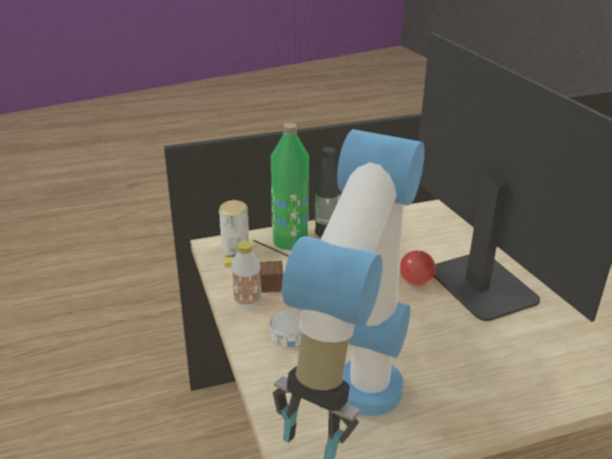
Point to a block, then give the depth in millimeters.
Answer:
(271, 276), 1544 millimeters

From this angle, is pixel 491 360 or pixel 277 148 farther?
pixel 277 148

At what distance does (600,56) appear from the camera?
13.069 ft

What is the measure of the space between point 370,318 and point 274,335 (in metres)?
0.303

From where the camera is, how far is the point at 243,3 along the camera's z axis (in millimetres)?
4813

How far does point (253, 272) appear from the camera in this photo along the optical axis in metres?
1.468

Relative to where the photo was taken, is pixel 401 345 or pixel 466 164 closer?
pixel 401 345

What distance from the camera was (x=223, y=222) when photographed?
1.642m

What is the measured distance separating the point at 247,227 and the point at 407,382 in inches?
21.85

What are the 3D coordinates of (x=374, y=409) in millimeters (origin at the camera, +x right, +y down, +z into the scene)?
(122, 322, 1250)

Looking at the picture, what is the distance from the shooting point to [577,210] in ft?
4.158

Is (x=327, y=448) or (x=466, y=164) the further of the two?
(x=466, y=164)

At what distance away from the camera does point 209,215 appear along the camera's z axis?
6.767 feet

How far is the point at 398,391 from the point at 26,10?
3792mm

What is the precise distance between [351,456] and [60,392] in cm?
152.3

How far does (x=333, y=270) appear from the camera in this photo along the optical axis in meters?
0.857

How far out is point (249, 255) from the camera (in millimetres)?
1459

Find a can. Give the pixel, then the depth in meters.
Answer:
(233, 226), 1.636 meters

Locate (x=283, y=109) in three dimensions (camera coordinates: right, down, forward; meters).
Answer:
(-0.145, -0.772, 4.501)
